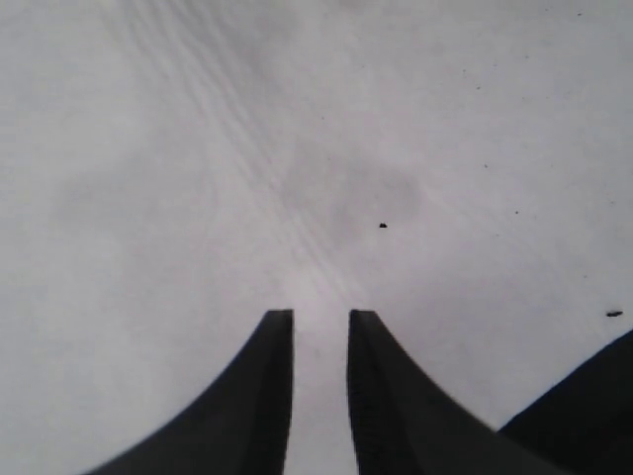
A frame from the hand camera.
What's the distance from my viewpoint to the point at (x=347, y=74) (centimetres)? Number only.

29.8

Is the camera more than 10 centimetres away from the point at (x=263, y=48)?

Yes.

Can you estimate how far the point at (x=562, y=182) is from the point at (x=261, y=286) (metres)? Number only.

0.205

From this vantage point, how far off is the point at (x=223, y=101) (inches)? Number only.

11.3

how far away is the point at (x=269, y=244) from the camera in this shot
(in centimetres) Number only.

29.5

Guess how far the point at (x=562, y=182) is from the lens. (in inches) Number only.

12.6

